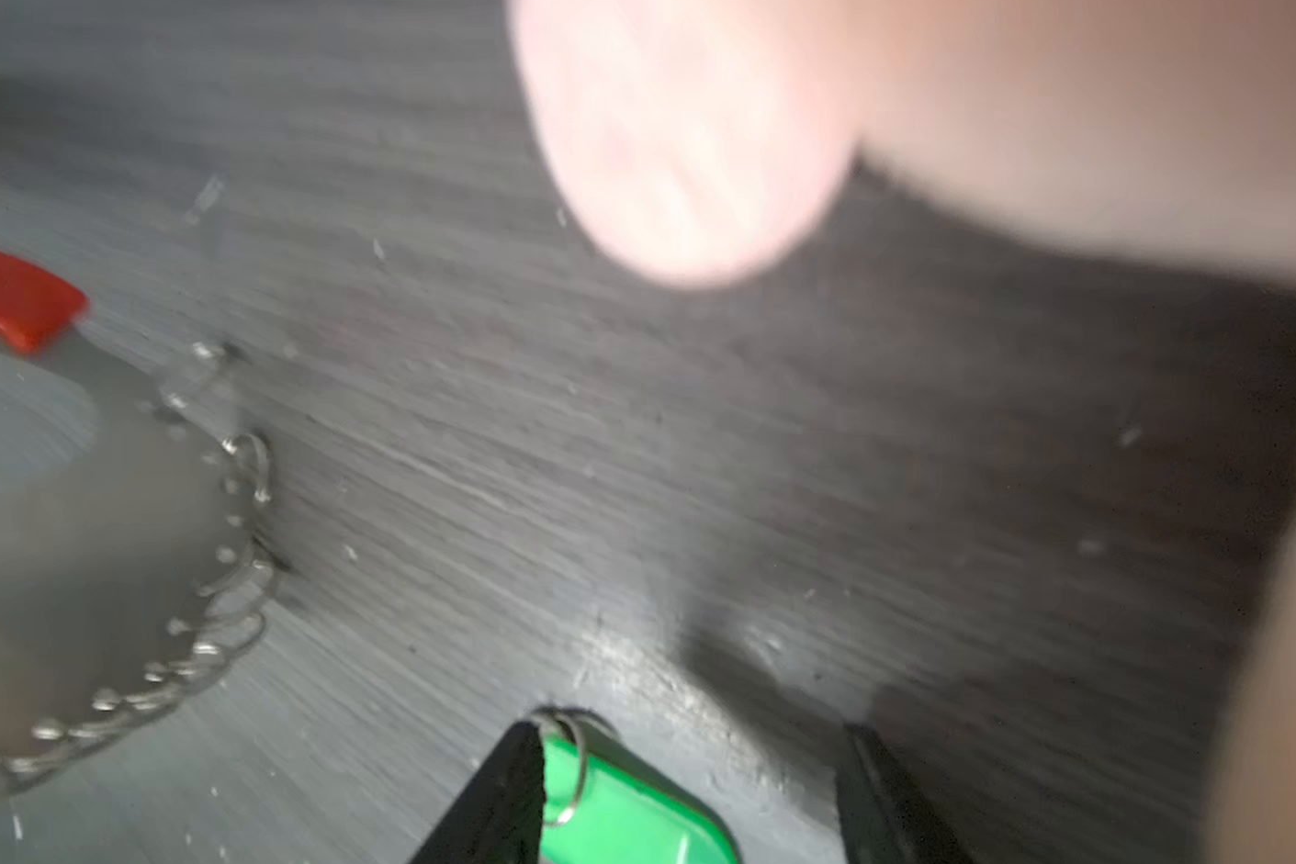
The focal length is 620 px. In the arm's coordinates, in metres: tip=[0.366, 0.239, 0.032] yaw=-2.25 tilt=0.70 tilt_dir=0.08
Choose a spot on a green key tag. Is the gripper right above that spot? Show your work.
Green key tag: at (640, 839)
Where the gripper would land: (727, 714)
Offset right in the image: about -0.016 m
Offset up in the image: about -0.023 m
Image right, in the arm's axes = (cos(yaw), sin(yaw)) = (cos(-2.25), sin(-2.25)) = (-0.628, -0.778)
Image up, in the arm's axes = (-sin(yaw), cos(yaw)) = (0.778, -0.628)
Move = offset right * image right + offset up * image up = -0.016 * (-0.628, -0.778) + (-0.023) * (0.778, -0.628) = (-0.008, 0.027) m
Target = tip + move = (0.366, 0.239) + (-0.008, 0.027) = (0.358, 0.266) m
Length of the move = sqrt((-0.008)^2 + 0.027^2) = 0.028 m
Lined up (within 0.02 m)? 0.028 >= 0.02, so no
